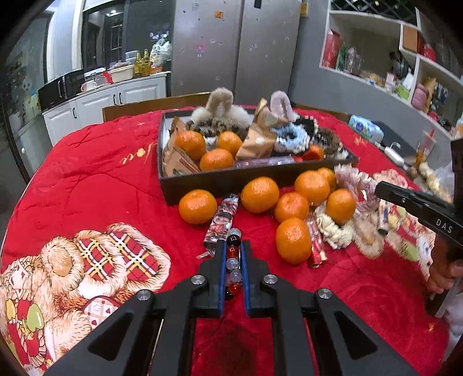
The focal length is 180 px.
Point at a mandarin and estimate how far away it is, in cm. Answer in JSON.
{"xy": [197, 206], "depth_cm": 16.2}
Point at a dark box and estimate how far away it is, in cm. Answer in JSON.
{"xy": [231, 180], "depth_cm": 19.0}
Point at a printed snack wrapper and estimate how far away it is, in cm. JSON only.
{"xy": [221, 221], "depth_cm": 16.5}
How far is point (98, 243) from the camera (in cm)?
13.8
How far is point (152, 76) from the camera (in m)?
1.12
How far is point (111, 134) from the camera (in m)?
0.31
